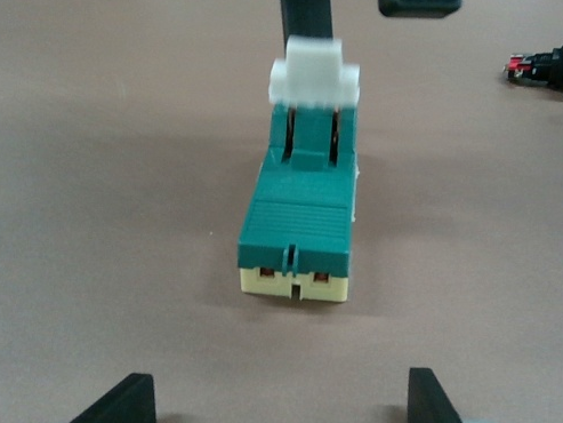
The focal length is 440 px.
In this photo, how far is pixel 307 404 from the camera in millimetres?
147

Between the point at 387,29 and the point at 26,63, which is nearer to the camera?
the point at 26,63

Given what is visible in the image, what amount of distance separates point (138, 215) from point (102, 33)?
308 mm

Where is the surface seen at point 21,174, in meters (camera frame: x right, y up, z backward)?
(-0.147, 0.021, -0.259)

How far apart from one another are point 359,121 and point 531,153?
0.113 meters

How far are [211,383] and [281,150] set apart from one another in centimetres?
11.1

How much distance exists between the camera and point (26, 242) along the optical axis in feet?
0.701

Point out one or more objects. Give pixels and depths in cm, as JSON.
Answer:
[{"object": "dark-green rectangular load switch", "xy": [299, 206], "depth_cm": 18.5}]

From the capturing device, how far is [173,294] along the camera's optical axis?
7.36 inches

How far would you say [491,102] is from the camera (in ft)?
1.085

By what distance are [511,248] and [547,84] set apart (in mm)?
217

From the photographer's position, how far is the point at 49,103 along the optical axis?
332mm

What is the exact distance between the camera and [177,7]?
20.99 inches

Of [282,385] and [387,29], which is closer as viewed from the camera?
[282,385]

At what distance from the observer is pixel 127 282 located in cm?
19.2

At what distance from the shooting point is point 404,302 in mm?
181

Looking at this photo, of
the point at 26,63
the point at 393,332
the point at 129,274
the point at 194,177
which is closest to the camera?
the point at 393,332

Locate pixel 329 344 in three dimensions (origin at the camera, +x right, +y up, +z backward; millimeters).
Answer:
(18, -50, -165)
